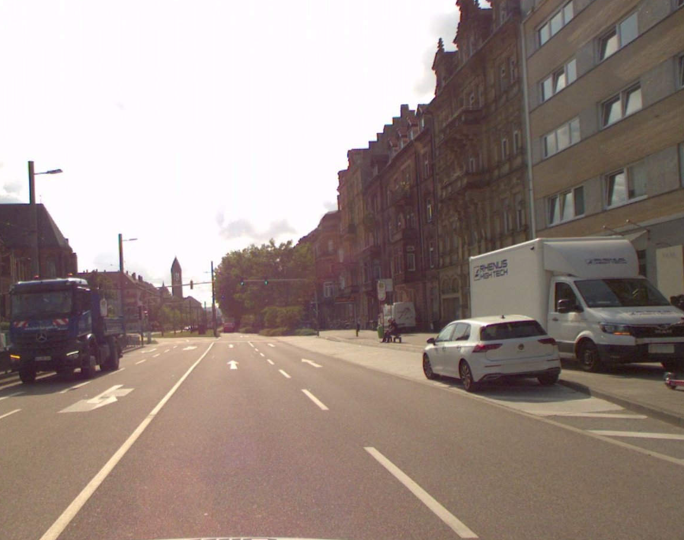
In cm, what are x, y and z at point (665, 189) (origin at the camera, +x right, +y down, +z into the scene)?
(1153, -279, 2462)

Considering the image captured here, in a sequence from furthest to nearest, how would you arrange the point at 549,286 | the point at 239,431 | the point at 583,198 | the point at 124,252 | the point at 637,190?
1. the point at 124,252
2. the point at 583,198
3. the point at 637,190
4. the point at 549,286
5. the point at 239,431

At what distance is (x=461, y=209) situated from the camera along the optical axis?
137 ft

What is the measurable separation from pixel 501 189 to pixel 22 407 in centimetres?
3145

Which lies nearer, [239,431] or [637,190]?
[239,431]

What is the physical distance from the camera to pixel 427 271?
49043mm

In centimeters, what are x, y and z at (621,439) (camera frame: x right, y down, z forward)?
(330, 208, 776)

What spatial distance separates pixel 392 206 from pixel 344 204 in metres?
25.5

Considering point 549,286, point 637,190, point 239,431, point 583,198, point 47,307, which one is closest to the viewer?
point 239,431

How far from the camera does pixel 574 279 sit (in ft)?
51.0

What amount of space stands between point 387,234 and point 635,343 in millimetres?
47319

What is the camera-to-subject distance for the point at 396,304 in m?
50.2

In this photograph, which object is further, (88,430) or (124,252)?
(124,252)

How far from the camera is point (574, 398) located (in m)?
10.8

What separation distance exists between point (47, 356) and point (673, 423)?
1678 centimetres

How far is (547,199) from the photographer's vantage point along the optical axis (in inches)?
1293

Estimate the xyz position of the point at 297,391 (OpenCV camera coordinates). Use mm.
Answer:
(-1055, 2656, 12612)

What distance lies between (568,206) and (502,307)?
15319 millimetres

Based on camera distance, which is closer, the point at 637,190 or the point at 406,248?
the point at 637,190

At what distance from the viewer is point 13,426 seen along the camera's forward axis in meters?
8.63

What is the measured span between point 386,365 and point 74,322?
10.6 metres

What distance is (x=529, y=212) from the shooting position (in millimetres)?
33969

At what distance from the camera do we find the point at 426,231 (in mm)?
49038
